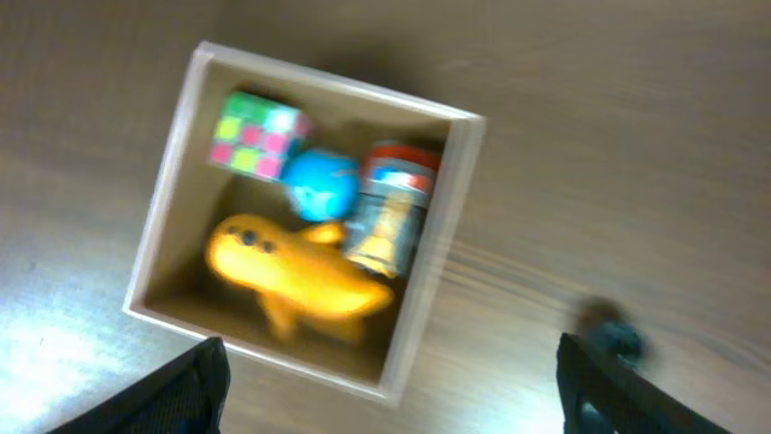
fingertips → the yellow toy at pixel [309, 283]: 7.7 inches.
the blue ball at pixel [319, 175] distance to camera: 11.5 inches.
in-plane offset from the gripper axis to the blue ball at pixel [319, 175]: 1.9 inches left, 0.9 inches down.
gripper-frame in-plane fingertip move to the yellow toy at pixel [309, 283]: 2.1 inches left, 3.6 inches down.
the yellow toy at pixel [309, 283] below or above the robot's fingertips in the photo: Above.
